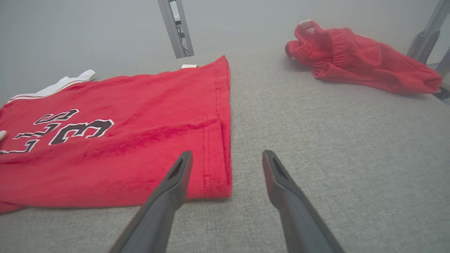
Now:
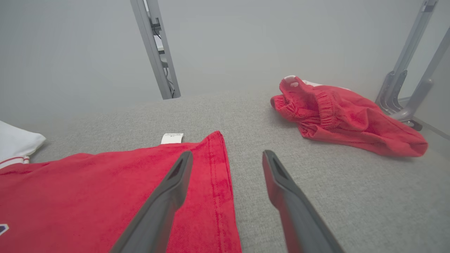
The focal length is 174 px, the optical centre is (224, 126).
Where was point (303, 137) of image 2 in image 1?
[316, 78]
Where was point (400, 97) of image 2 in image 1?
[428, 63]
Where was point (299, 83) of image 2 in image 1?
[315, 28]
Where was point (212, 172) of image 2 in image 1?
[227, 104]
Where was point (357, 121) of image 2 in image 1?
[371, 59]
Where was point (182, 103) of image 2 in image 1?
[198, 58]
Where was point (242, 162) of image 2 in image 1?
[255, 97]
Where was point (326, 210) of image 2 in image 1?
[331, 131]
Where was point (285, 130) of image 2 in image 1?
[298, 73]
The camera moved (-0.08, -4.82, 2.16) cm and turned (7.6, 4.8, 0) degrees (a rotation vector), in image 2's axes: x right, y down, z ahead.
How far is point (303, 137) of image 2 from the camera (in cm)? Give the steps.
Same point in image 1: (316, 78)
Lens distortion: small
With the camera's turn undone = (316, 78) rotated by (-7.6, -4.8, 0) degrees = (296, 103)
Disparity in y = 103 - 137 = -34 px
Pixels from centre = 103 - 126 = -23 px
Depth = (focal length * move down - pixels from centre * move ahead) / disparity = (174 * (-4.82) - (-23) * 2.16) / (-34) = (-838.68 - (-49.68)) / (-34) = -789 / (-34) = 23.2 cm
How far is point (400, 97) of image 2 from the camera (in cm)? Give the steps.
Same point in image 1: (428, 63)
Lens distortion: too large to triangulate
Depth: about 79.7 cm
